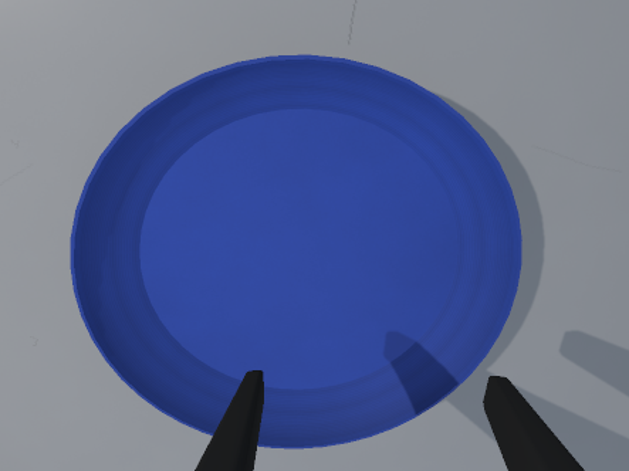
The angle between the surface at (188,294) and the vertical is 90°.
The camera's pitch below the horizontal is 65°.
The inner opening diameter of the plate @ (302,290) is 14.9cm.
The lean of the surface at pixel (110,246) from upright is 49°.
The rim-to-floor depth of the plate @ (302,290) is 1.5cm.
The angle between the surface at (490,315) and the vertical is 41°.
